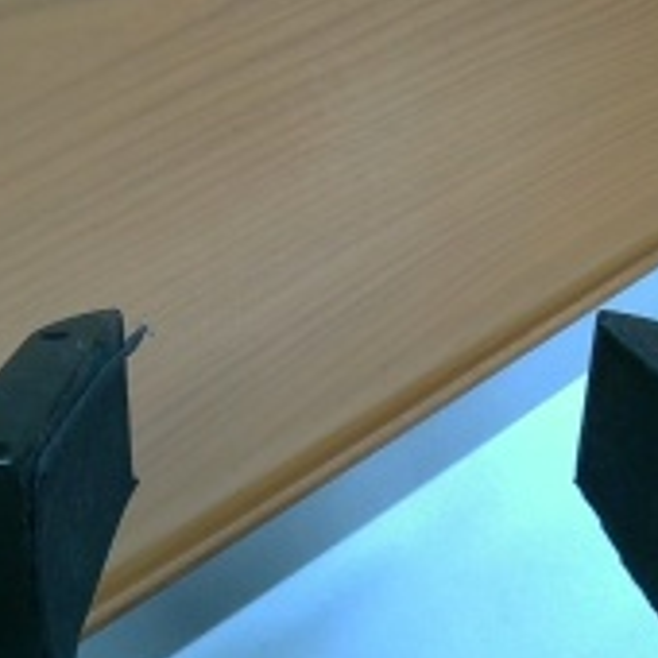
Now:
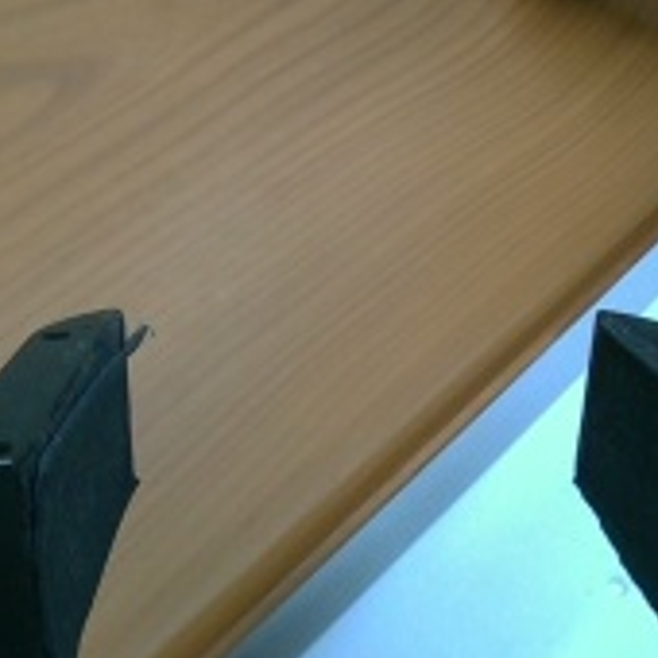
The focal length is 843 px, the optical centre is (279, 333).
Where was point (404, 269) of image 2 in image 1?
[550, 177]
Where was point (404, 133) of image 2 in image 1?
[560, 60]
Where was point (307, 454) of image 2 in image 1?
[446, 323]
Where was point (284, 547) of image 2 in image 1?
[418, 397]
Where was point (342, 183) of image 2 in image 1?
[497, 97]
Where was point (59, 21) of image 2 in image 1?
out of view
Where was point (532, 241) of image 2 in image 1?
out of view
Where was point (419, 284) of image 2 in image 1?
[563, 192]
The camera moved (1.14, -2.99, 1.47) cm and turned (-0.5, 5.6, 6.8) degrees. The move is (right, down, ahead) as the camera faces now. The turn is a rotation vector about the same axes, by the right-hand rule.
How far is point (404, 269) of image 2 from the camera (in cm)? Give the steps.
In image 1: (550, 177)
Lens distortion: small
Without the rotation = (550, 177) rotated by (0.5, -5.6, -6.8) degrees = (442, 148)
Parallax in y = 148 − 269 = -121 px
Pixels from centre = 148 − 333 = -185 px
Depth = (focal length × move down − pixels from centre × move ahead) / parallax = (843 × (-2.99) − (-185) × 1.47) / (-121) = (-2520.57 − (-271.95)) / (-121) = -2248.62 / (-121) = 18.6 cm
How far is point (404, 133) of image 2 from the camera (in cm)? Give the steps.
In image 1: (560, 60)
Lens distortion: small
Without the rotation = (560, 60) rotated by (0.5, -5.6, -6.8) degrees = (438, 33)
Parallax in y = 33 − 133 = -100 px
Pixels from centre = 33 − 333 = -300 px
Depth = (focal length × move down − pixels from centre × move ahead) / parallax = (843 × (-2.99) − (-300) × 1.47) / (-100) = (-2520.57 − (-441)) / (-100) = -2079.57 / (-100) = 20.8 cm
